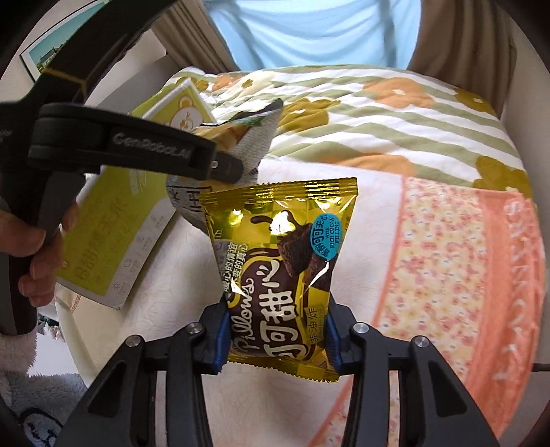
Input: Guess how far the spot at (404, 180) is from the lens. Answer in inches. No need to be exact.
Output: That's 7in.
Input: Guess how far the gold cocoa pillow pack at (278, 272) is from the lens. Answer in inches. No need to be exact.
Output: That's 3in.
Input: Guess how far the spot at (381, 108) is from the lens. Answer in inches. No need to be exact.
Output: That's 20in.
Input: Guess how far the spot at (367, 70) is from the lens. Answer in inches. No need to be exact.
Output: That's 25in.
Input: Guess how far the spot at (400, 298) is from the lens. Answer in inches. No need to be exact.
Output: That's 5in.
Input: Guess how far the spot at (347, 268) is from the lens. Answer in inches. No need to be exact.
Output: That's 6in.
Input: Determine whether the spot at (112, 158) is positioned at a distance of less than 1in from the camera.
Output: no
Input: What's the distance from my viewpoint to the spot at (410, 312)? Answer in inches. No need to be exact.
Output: 5in or so.
